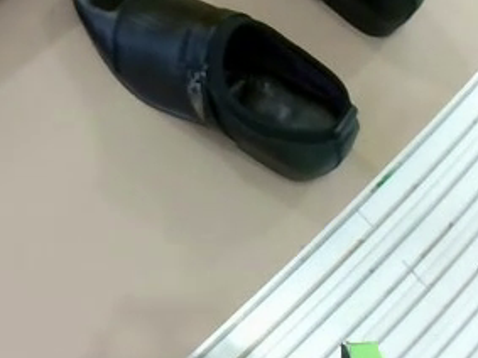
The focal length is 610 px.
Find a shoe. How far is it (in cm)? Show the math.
Location: (208, 66)
Opposite edges: (183, 117), (238, 12)
Apparent size = sqrt((238 - 183)^2 + (117 - 12)^2) = 119 px
Real size: about 9.2 cm
Distance from the camera = focal length * real size / apparent size = 610 * 9.2 / 119 = 47.2 cm
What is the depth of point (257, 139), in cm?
44.1
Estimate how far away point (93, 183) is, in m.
0.501
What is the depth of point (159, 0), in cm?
47.7
